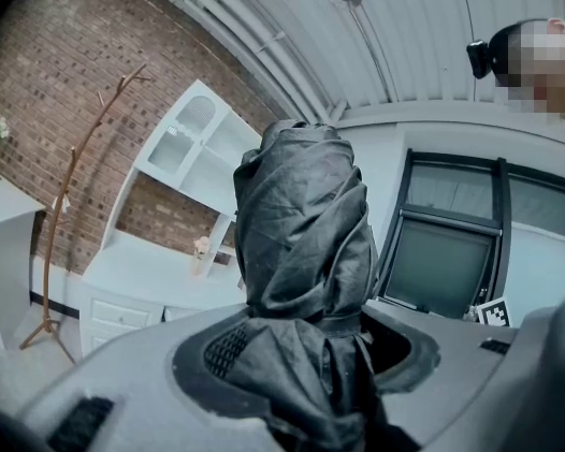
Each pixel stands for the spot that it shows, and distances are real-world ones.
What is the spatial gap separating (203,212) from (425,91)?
2.263m

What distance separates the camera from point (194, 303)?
791 mm

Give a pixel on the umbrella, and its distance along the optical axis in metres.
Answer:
[301,216], 0.094 metres

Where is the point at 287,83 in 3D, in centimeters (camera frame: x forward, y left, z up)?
(119.1, -0.1, 129.5)

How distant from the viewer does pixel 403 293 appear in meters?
1.112

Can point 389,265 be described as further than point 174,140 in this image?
Yes

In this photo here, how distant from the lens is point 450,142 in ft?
2.936

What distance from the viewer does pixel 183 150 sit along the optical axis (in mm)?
868

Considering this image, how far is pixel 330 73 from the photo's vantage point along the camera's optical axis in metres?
1.221

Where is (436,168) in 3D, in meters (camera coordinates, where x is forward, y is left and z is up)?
(1.164, -1.555, 0.605)

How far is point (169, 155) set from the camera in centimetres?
82.5

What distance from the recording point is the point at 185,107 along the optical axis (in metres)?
0.792

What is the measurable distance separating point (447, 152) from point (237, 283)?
2.335 meters

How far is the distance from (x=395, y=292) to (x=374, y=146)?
138.6cm

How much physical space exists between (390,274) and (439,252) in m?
0.471

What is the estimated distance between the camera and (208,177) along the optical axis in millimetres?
1222

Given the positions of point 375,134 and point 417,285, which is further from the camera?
point 375,134
